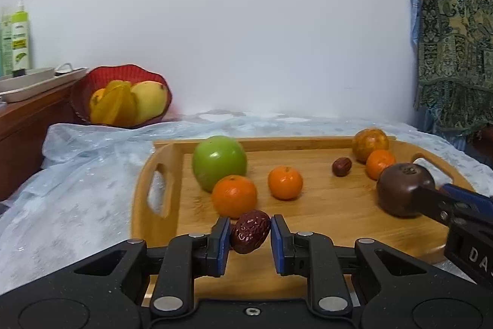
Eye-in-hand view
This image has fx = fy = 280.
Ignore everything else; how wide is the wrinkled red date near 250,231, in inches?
~0.7 in.
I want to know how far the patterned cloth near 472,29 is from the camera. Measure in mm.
~587 mm.
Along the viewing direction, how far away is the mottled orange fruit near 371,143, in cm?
~34.2 cm.
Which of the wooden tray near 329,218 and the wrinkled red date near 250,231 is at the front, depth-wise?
The wrinkled red date.
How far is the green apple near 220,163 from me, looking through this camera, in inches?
~10.6 in.
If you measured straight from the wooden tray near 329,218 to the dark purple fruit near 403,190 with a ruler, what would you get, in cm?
~7.7 cm.
